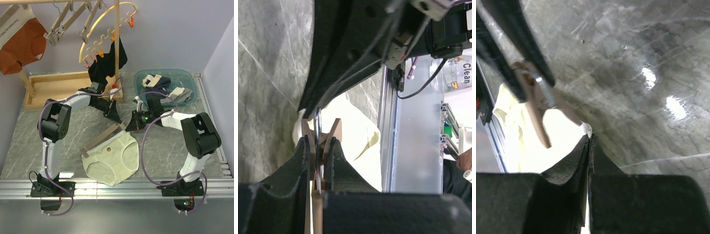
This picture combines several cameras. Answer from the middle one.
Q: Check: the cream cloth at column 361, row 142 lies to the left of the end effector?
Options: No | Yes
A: No
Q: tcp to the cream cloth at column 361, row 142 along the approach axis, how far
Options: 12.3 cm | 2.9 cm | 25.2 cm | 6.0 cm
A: 12.3 cm
